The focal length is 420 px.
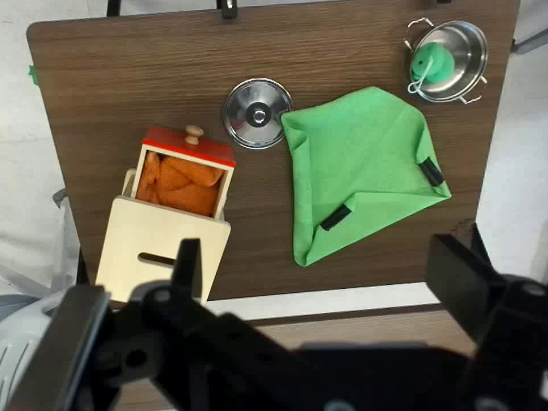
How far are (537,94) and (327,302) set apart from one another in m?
0.913

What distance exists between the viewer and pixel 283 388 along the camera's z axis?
3.14 inches

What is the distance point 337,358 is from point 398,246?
24.93 inches

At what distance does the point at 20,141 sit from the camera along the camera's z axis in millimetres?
1179

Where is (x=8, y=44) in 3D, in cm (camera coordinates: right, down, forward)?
(-70.8, -43.0, 107.2)

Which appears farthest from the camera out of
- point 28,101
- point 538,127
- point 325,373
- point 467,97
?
point 538,127

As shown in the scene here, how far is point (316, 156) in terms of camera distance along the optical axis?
2.014 feet

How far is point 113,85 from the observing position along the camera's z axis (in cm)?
54.0

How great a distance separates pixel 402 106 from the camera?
59.5cm

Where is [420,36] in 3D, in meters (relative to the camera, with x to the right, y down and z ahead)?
(0.191, -0.221, 0.564)

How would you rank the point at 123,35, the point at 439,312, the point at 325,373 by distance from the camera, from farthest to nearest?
the point at 439,312
the point at 123,35
the point at 325,373

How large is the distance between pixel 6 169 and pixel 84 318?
4.439ft

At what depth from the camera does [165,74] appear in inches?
21.30

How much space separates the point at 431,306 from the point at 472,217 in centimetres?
19.0

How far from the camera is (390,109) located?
23.42 inches

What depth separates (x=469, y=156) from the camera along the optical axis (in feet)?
2.112

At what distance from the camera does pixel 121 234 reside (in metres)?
0.528

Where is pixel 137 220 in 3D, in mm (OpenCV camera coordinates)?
(-173, 18, 521)

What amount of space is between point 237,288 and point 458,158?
0.399 m

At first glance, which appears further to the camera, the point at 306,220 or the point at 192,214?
the point at 306,220

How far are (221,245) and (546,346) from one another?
0.474 m

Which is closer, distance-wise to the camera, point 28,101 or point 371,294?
point 28,101

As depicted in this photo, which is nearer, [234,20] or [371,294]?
[234,20]
